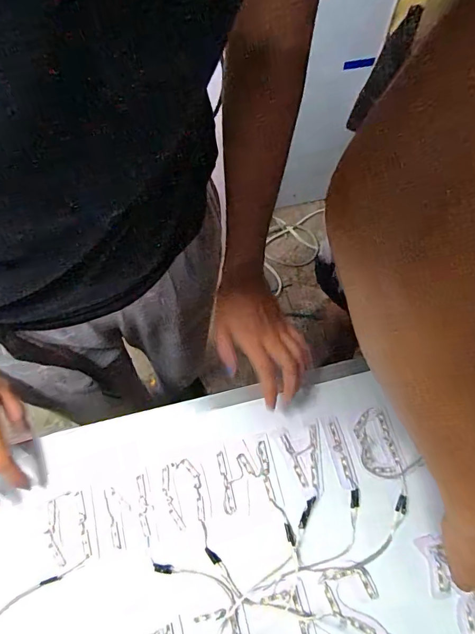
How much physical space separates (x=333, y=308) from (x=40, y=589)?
1175mm

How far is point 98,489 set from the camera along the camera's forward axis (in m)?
0.46

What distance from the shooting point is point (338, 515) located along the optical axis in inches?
18.17

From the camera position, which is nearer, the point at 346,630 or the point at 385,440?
the point at 346,630

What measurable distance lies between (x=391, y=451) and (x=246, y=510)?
17.9 centimetres

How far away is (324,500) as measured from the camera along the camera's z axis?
46.5cm

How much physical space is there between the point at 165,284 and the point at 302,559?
1.066 feet

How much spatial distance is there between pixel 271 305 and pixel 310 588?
0.979ft

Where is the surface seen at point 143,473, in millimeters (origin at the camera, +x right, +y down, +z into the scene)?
(-105, 174, 466)

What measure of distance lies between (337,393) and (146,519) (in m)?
0.26

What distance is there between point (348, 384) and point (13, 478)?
0.38 meters

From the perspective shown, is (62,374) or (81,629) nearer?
(81,629)

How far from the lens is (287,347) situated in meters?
0.46

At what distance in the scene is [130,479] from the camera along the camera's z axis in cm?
46.4

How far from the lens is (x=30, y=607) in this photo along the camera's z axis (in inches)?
16.40

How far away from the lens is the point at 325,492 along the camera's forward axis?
0.47 metres

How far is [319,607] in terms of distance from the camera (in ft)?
1.41

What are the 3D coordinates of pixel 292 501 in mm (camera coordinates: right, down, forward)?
(61, 204, 464)

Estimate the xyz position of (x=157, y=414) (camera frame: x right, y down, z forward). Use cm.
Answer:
(-9.3, 11.3, 48.6)

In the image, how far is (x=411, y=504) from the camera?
46.8 centimetres

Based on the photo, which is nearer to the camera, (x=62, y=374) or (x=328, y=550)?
(x=328, y=550)
